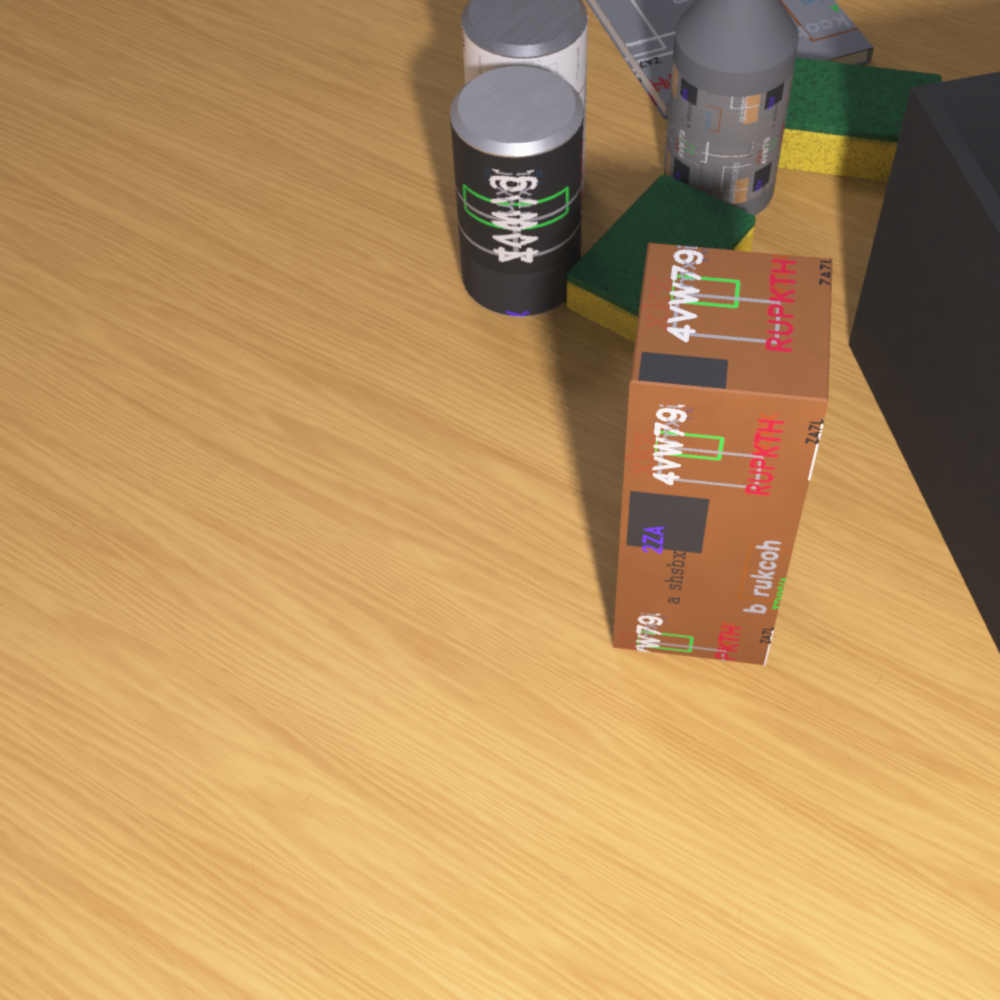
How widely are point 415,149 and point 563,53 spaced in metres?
0.156

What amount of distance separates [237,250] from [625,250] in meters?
0.223

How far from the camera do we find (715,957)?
1.953 ft

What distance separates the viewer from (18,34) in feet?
3.146

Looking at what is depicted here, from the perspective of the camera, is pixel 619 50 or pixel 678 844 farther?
pixel 619 50

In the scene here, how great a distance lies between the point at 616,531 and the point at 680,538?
4.74 inches

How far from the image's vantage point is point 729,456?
549 mm

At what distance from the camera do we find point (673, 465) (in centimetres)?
55.9

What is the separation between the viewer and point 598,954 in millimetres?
598

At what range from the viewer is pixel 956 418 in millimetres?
667

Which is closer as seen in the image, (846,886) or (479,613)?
(846,886)

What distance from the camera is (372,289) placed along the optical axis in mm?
817

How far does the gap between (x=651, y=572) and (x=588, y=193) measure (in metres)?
0.314

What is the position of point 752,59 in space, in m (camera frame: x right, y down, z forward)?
(0.129, -0.225, 0.750)

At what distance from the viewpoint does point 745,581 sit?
0.617 m

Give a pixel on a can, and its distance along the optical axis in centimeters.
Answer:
[518,188], 72.0 centimeters

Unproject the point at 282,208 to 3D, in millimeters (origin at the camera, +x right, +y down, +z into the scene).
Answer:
(-127, -171, 857)

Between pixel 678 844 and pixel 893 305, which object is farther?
pixel 893 305

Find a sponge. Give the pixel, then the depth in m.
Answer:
[846, 117], 0.833 m
